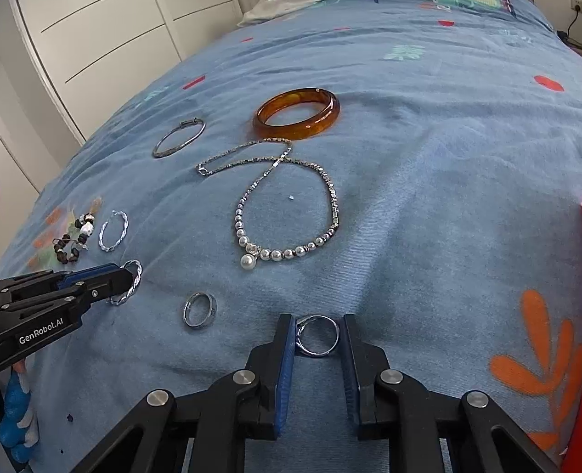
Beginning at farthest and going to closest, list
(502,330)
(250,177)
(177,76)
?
1. (177,76)
2. (250,177)
3. (502,330)

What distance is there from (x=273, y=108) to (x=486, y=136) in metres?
0.18

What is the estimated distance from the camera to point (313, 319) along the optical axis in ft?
0.37

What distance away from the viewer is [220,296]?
139mm

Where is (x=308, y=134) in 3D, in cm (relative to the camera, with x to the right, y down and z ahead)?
(1.2, -7.8, 20.8)

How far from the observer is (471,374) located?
0.08m

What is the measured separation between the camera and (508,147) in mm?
145

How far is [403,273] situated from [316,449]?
0.08 metres

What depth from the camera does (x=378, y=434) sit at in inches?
2.30

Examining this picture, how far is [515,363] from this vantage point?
0.245 ft

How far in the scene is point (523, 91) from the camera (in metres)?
0.19

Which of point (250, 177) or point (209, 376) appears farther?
point (250, 177)

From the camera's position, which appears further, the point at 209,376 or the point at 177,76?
the point at 177,76

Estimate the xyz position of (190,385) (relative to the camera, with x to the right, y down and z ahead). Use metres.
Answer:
(-0.049, 0.069, 0.114)

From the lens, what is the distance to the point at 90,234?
0.24 meters

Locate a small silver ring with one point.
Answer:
(319,335)

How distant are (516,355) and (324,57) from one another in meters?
0.40

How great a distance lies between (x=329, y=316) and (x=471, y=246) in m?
0.07
